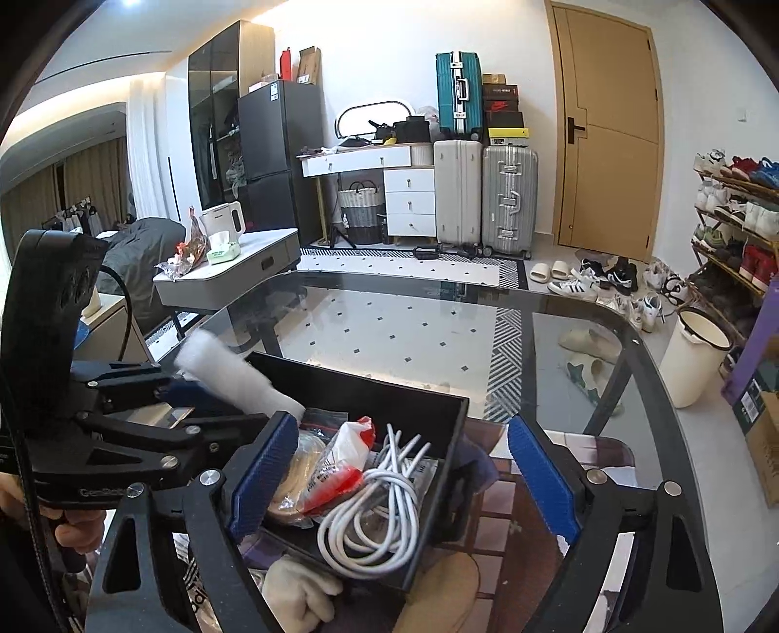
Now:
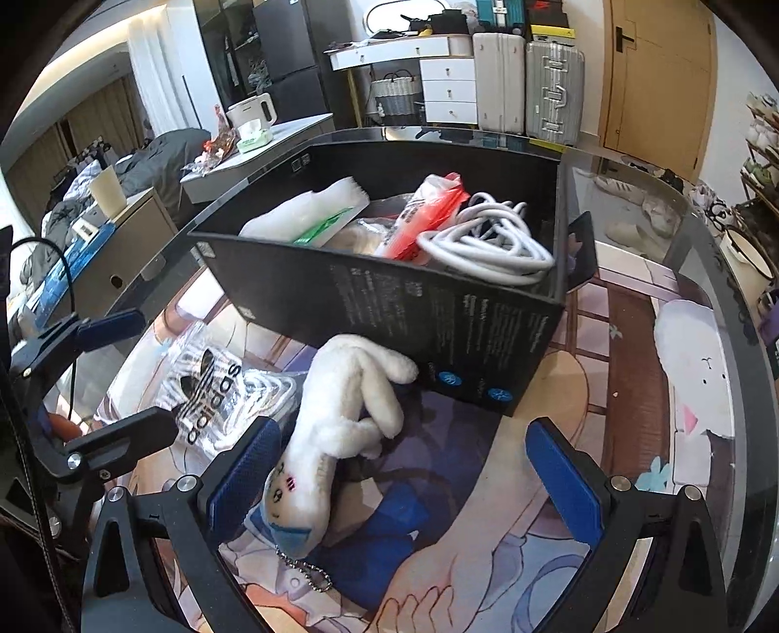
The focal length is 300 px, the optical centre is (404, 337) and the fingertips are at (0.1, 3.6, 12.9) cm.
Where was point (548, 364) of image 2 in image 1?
[446, 563]
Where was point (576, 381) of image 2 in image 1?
[469, 575]
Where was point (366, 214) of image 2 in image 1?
[303, 422]
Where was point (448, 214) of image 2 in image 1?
[349, 485]
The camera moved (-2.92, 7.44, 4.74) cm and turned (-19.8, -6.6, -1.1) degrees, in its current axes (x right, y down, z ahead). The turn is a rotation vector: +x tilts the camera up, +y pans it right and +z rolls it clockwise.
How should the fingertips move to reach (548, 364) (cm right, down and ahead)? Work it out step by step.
In image 1: (446, 563)
Lens distortion: large, but it mostly cancels out here
Without the rotation = (446, 563) rotated by (19.8, 6.6, 1.1) degrees = (469, 433)
Parallax in x = 469 − 548 = -79 px
Pixels from centre = 469 − 404 = 65 px
Depth = (focal length × move right − pixels from centre × move ahead) / parallax = (300 × (-2.92) − 65 × 4.74) / (-79) = (-876 − 308.1) / (-79) = -1184.1 / (-79) = 15.0 cm
Right of the camera ≈ 8.0 cm
Down from the camera ≈ 1.5 cm
Offset = (right, down, depth) − fingertips = (8.0, 1.5, 15.0) − (0.1, 3.6, 12.9) = (7.9, -2.1, 2.1) cm
Between the fingers? no
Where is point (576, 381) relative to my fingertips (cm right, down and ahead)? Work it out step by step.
In image 1: (469, 575)
Lens distortion: too large to triangulate
Depth ≈ 13.3 cm
Right of the camera ≈ 8.7 cm
Down from the camera ≈ 2.2 cm
Offset = (right, down, depth) − fingertips = (8.7, 2.2, 13.3) − (0.1, 3.6, 12.9) = (8.6, -1.4, 0.4) cm
Between the fingers? no
